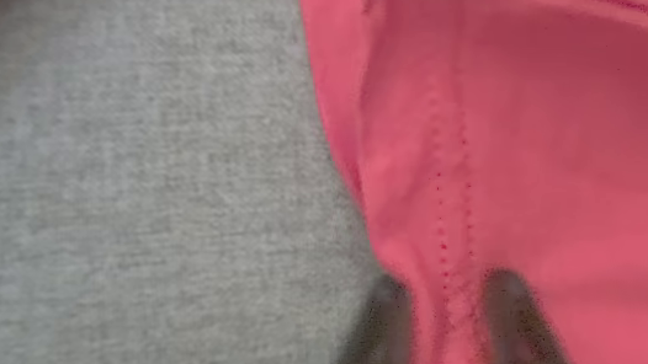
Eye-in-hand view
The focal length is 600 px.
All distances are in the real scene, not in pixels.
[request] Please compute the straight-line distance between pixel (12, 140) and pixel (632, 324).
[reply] My estimate is 10.5 centimetres.
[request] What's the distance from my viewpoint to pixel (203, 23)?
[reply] It's about 11.3 centimetres away.
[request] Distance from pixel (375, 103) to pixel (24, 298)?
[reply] Somewhere around 6.1 centimetres.
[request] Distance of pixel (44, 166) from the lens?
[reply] It's 10.4 centimetres away.
